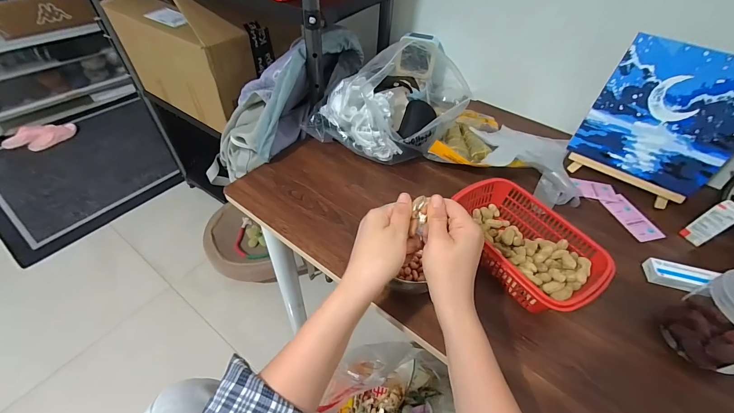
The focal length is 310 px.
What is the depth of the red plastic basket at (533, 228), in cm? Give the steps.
Edge pixels: (455, 193), (593, 301)
Actual size ≈ 24.6 cm
Apparent size = √((593 - 455)² + (301 - 193)²) = 175 px
Depth = focal length × actual size / apparent size = 310 × 24.6 / 175 = 43.6 cm
